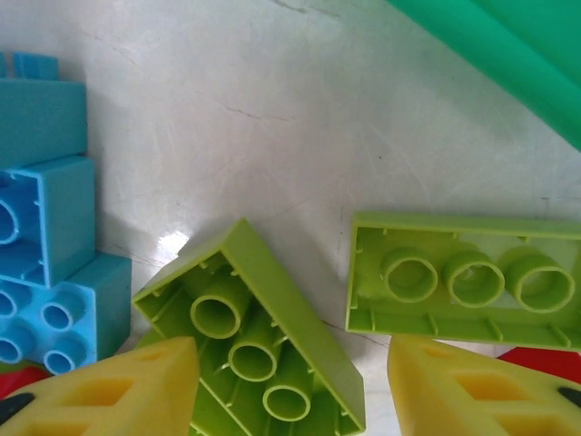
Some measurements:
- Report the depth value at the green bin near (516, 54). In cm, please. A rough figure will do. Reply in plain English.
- In camera coordinates, the green bin near (516, 54) has a depth of 6 cm.
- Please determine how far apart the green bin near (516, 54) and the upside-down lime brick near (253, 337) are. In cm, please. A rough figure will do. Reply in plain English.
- The green bin near (516, 54) and the upside-down lime brick near (253, 337) sit about 8 cm from each other.
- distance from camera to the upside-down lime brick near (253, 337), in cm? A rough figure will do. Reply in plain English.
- The upside-down lime brick near (253, 337) appears at a camera distance of 9 cm.
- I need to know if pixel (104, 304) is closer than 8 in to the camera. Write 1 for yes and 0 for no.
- 1
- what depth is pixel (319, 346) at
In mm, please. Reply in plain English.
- The depth of pixel (319, 346) is 99 mm.
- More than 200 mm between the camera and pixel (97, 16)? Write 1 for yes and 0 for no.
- 0
